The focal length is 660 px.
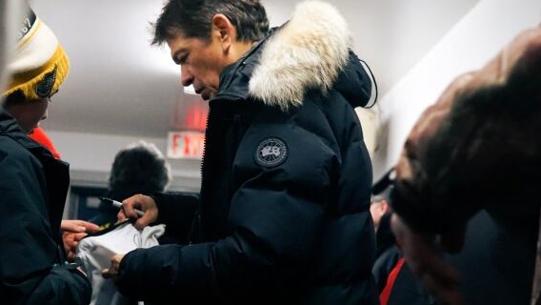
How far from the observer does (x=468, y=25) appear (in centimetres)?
332

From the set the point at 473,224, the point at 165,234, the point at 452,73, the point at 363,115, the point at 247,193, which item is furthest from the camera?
the point at 363,115

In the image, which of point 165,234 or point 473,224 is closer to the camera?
point 473,224

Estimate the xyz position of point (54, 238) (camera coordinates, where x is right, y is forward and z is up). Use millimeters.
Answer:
(-399, 1199, -159)

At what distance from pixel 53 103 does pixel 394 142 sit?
280cm

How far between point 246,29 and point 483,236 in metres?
0.65

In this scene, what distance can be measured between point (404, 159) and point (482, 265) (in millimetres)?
861

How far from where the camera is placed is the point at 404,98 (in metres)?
4.22

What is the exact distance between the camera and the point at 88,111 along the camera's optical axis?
18.0 ft

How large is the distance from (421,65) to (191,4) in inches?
109

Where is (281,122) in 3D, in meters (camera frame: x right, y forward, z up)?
(0.02, 1.12, 0.05)

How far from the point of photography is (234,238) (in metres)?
1.04

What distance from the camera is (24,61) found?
4.25 feet

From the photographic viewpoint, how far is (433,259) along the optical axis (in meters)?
0.55

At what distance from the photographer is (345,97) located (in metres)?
1.27

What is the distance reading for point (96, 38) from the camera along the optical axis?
3904 mm

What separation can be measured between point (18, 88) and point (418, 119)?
98 centimetres

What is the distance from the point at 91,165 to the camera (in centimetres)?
631

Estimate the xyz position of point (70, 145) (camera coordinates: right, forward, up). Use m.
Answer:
(-1.93, 6.28, 0.07)

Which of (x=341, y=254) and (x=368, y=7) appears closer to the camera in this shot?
(x=341, y=254)

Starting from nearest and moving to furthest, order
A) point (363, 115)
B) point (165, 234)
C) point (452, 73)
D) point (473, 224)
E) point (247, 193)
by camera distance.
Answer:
point (247, 193)
point (473, 224)
point (165, 234)
point (452, 73)
point (363, 115)

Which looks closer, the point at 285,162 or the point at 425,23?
the point at 285,162

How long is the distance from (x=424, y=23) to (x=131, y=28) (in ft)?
5.28
